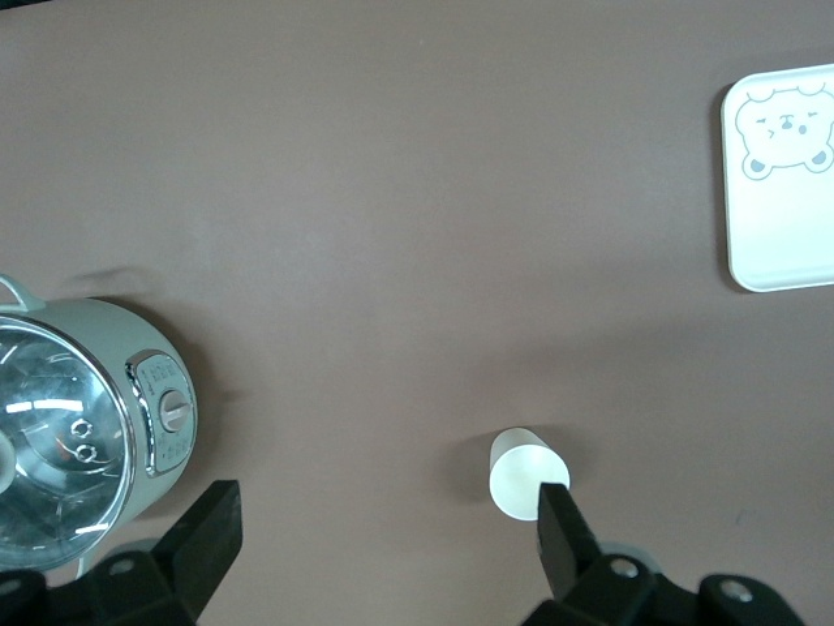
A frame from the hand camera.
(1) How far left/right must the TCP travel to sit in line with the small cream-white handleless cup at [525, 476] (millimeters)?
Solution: Right by 110 millimeters.
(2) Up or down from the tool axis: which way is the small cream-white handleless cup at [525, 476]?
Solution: Down.
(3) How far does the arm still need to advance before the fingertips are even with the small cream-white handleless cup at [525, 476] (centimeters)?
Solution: 31 centimeters.
